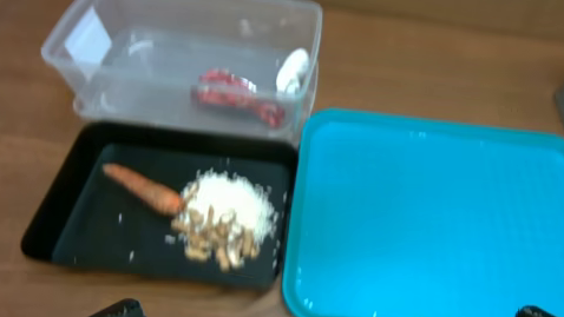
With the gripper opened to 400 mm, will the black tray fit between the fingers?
Yes
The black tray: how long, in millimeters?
263 mm
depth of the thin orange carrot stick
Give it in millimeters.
440 mm
